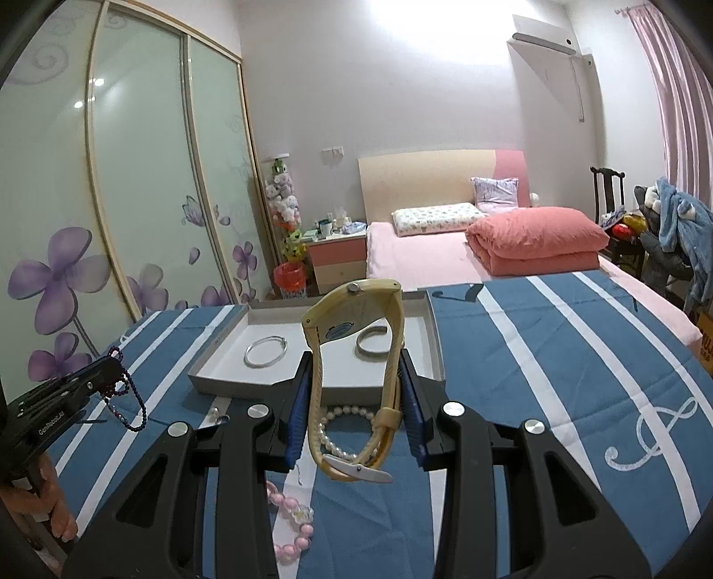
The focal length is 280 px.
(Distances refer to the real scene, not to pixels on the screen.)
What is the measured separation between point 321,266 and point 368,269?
718 millimetres

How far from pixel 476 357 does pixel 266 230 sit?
2298 millimetres

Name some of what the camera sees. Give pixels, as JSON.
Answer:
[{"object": "cream wristwatch", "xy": [351, 329]}, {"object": "cuff bangle", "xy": [370, 340]}]

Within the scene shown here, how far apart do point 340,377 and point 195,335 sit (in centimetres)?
33.1

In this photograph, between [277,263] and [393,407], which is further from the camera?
[277,263]

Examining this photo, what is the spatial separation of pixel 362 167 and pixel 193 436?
2.262 metres

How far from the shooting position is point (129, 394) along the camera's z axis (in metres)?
0.315

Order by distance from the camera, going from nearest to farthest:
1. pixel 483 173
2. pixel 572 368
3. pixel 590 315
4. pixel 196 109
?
pixel 572 368 → pixel 590 315 → pixel 196 109 → pixel 483 173

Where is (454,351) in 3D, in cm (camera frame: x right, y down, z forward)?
(13.0, 8.2, 33.9)

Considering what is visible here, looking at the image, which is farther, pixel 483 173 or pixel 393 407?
pixel 483 173

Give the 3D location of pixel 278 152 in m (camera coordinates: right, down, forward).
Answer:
(-0.665, -1.171, 2.098)

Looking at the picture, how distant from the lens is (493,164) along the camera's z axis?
6.348 feet

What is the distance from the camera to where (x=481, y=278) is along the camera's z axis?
3.847ft

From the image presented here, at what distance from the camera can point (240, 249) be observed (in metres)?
1.855

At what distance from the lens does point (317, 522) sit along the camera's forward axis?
16.3cm

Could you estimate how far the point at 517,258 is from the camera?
106.9cm

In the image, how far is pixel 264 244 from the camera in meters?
2.254

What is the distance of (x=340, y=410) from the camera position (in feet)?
0.896
